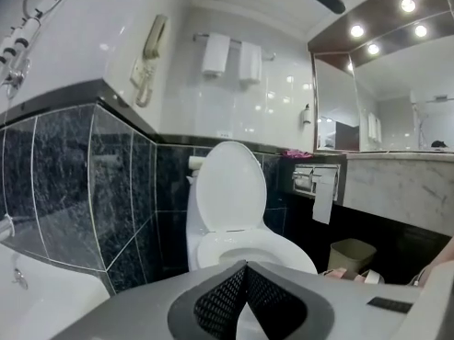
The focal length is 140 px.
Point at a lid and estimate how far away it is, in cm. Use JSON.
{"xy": [231, 192], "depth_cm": 68.1}
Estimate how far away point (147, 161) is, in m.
0.599
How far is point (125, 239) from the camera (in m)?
0.367
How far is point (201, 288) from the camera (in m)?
0.065
